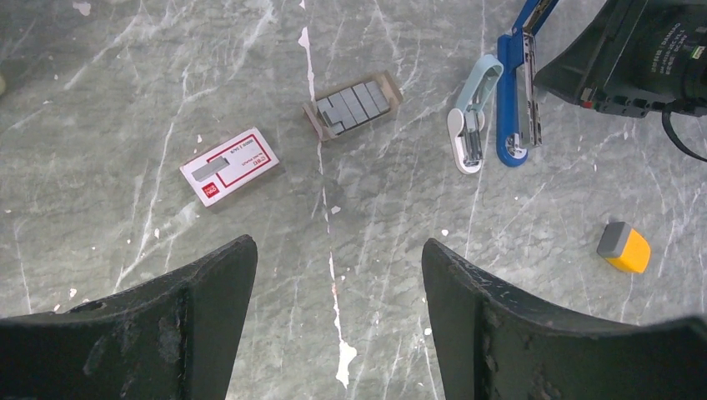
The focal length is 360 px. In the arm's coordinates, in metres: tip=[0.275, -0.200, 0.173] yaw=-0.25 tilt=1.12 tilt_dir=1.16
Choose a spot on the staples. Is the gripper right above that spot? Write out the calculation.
Staples: pixel (354, 104)
Spot straight below the gripper: (282, 260)
Error right in the image ~ 0.059 m
Error up in the image ~ 0.146 m
Image right, in the arm's axes = (cos(yaw), sin(yaw)) = (cos(-0.25), sin(-0.25)) = (0.969, -0.247)
Image up, in the arm's axes = (-sin(yaw), cos(yaw)) = (0.247, 0.969)
Move = error right * image right + error up * image up = 0.059 * (0.969, -0.247) + 0.146 * (0.247, 0.969) = (0.093, 0.127) m
New position = tip + move = (0.275, -0.200) + (0.093, 0.127) = (0.368, -0.073) m
Distance to move = sqrt(0.093**2 + 0.127**2) = 0.157 m
Lined up (within 0.02 m)? 0.157 >= 0.02, so no
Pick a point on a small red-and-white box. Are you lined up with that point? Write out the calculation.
Small red-and-white box: pixel (230, 165)
Spot straight below the gripper: (282, 260)
Error right in the image ~ -0.046 m
Error up in the image ~ 0.073 m
Image right, in the arm's axes = (cos(yaw), sin(yaw)) = (cos(-0.25), sin(-0.25)) = (0.969, -0.247)
Image up, in the arm's axes = (-sin(yaw), cos(yaw)) = (0.247, 0.969)
Move = error right * image right + error up * image up = -0.046 * (0.969, -0.247) + 0.073 * (0.247, 0.969) = (-0.027, 0.082) m
New position = tip + move = (0.275, -0.200) + (-0.027, 0.082) = (0.248, -0.118) m
Distance to move = sqrt((-0.027)**2 + 0.082**2) = 0.086 m
Lined up (within 0.02 m)? 0.086 >= 0.02, so no
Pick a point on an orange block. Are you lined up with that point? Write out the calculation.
Orange block: pixel (625, 248)
Spot straight below the gripper: (282, 260)
Error right in the image ~ 0.373 m
Error up in the image ~ 0.020 m
Image right, in the arm's axes = (cos(yaw), sin(yaw)) = (cos(-0.25), sin(-0.25)) = (0.969, -0.247)
Image up, in the arm's axes = (-sin(yaw), cos(yaw)) = (0.247, 0.969)
Move = error right * image right + error up * image up = 0.373 * (0.969, -0.247) + 0.020 * (0.247, 0.969) = (0.366, -0.073) m
New position = tip + move = (0.275, -0.200) + (0.366, -0.073) = (0.641, -0.273) m
Distance to move = sqrt(0.366**2 + (-0.073)**2) = 0.373 m
Lined up (within 0.02 m)? 0.373 >= 0.02, so no
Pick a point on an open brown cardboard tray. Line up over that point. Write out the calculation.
Open brown cardboard tray: pixel (317, 122)
Spot straight below the gripper: (282, 260)
Error right in the image ~ 0.023 m
Error up in the image ~ 0.120 m
Image right, in the arm's axes = (cos(yaw), sin(yaw)) = (cos(-0.25), sin(-0.25)) = (0.969, -0.247)
Image up, in the arm's axes = (-sin(yaw), cos(yaw)) = (0.247, 0.969)
Move = error right * image right + error up * image up = 0.023 * (0.969, -0.247) + 0.120 * (0.247, 0.969) = (0.052, 0.111) m
New position = tip + move = (0.275, -0.200) + (0.052, 0.111) = (0.327, -0.089) m
Distance to move = sqrt(0.052**2 + 0.111**2) = 0.123 m
Lined up before the move (within 0.02 m)? 0.123 >= 0.02, so no
